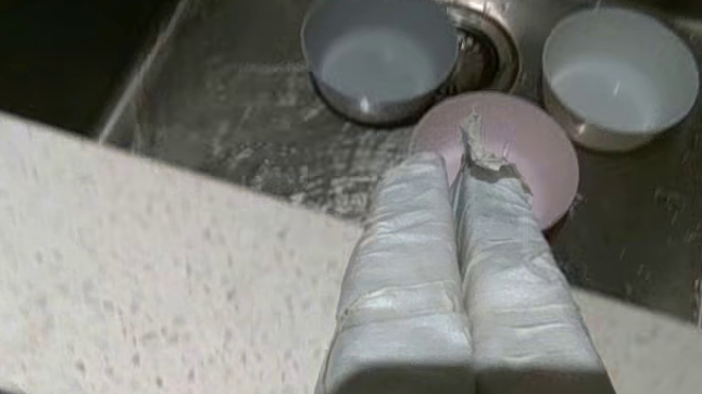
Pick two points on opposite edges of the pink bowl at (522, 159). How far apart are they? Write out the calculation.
True size ≈ 13.0 cm
Edges: (428, 111), (577, 187)
Size in pixels = √((577 - 428)² + (187 - 111)²) = 167 px
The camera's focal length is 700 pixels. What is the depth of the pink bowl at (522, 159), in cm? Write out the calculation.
Distance = focal length × true size / size in pixels = 700 × 13.0 / 167 = 54.5 cm
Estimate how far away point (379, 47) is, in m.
0.596
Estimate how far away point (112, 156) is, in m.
0.264
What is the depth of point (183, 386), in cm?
22.7
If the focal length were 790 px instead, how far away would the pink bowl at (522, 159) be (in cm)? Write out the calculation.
Distance = focal length × true size / size in pixels = 790 × 13.0 / 167 = 61.5 cm
